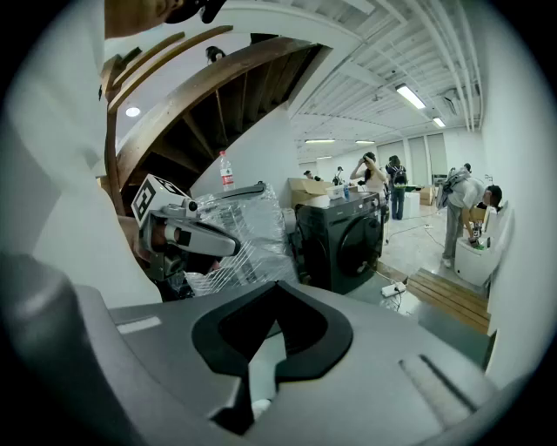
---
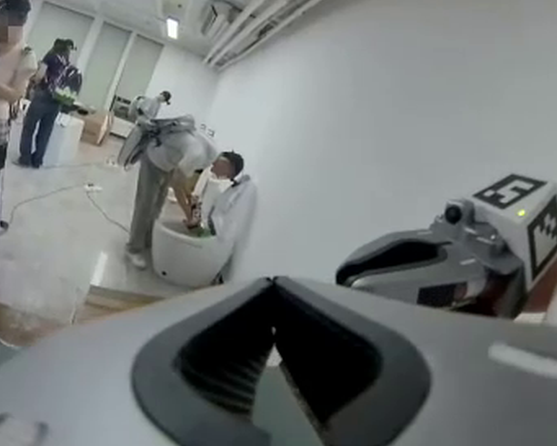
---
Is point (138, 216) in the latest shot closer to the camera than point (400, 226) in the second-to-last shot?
yes
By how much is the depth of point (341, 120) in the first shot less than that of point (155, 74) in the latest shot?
2.0 ft
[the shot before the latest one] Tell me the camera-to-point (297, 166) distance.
~7.5 ft
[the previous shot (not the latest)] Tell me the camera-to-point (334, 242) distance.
~2.9 ft
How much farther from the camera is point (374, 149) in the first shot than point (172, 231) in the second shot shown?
9.8 ft
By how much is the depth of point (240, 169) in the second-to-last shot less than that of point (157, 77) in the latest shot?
5.7 ft
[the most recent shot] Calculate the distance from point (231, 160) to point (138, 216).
~2.9 ft
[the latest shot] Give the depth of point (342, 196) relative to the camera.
~4.0 ft
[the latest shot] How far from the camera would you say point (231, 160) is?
~6.3 ft
